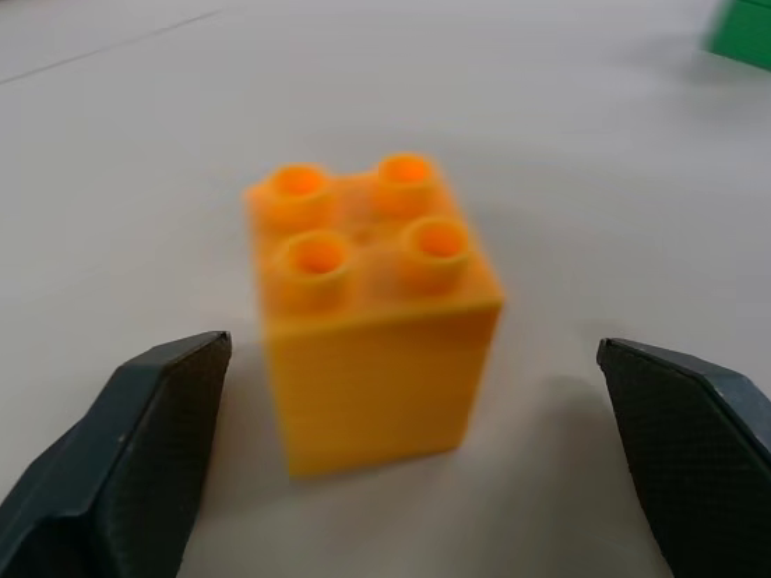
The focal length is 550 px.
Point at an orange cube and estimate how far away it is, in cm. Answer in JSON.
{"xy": [380, 291], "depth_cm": 7.3}
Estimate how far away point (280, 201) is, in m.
0.081
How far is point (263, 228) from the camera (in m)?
0.081
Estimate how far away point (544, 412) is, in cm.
10.1
